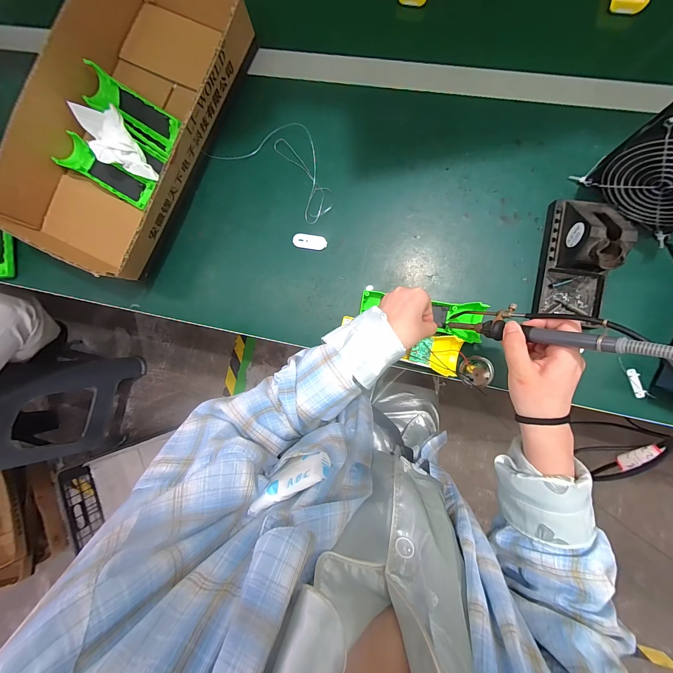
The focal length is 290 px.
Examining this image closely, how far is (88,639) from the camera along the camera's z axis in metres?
0.140

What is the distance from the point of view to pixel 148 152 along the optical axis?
43.9cm

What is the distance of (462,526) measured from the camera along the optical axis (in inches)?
11.36

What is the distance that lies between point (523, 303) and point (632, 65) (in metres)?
0.807

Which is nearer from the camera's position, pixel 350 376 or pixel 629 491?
pixel 350 376

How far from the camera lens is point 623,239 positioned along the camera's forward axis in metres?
0.315

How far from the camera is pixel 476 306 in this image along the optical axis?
37.1cm

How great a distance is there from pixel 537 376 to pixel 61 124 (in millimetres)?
717

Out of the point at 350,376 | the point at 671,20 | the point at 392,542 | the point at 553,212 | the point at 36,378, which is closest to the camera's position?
the point at 392,542

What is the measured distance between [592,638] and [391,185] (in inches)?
20.32

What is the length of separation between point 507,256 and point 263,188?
0.365 m

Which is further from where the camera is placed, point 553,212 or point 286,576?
point 553,212

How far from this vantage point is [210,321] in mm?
463

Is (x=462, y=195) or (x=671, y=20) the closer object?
(x=462, y=195)

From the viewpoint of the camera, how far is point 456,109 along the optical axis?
405 mm

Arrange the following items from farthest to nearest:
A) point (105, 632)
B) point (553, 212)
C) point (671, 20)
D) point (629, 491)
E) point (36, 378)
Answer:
point (629, 491), point (36, 378), point (671, 20), point (553, 212), point (105, 632)

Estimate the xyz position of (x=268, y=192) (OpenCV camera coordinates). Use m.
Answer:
(-0.102, -0.218, 0.435)

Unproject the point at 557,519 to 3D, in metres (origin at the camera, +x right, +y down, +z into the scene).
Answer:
(0.205, 0.170, 0.268)

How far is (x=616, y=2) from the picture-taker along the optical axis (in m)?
0.392

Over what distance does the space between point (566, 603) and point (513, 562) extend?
47mm

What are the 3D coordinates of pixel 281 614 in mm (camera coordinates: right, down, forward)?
(-27, 139, 145)

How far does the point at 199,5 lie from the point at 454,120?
1.345 feet

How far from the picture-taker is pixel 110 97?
43.6cm
